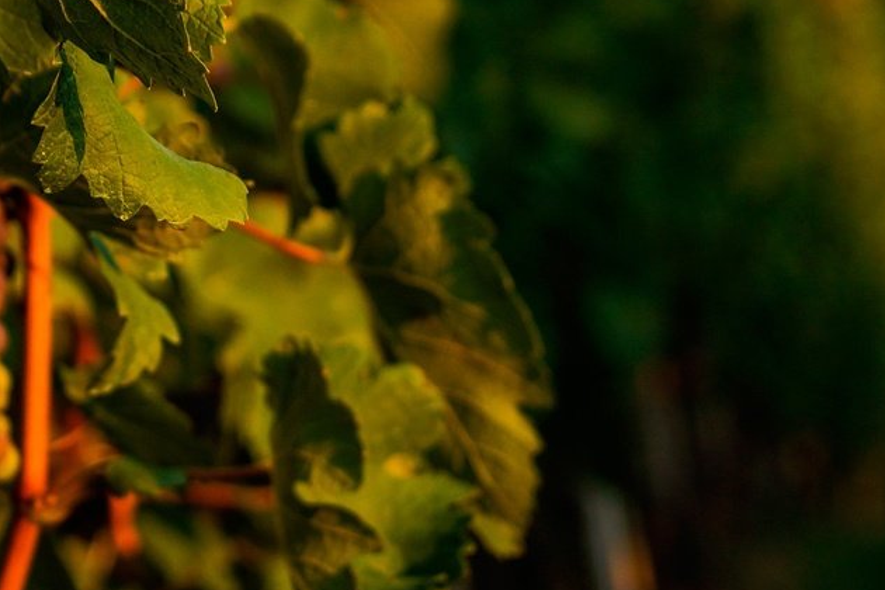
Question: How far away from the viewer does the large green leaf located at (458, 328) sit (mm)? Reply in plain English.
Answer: From where the picture was taken, the large green leaf located at (458, 328) is about 742 millimetres away.

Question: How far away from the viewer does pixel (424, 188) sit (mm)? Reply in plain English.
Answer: From where the picture was taken, pixel (424, 188) is about 734 millimetres away.

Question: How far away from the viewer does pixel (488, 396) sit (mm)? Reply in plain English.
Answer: From where the picture was taken, pixel (488, 396) is about 749 millimetres away.

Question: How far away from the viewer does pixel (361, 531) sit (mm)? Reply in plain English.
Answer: From where the picture was taken, pixel (361, 531) is about 694 millimetres away.

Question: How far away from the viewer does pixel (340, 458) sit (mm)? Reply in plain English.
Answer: From where the picture was taken, pixel (340, 458) is about 701 millimetres away.

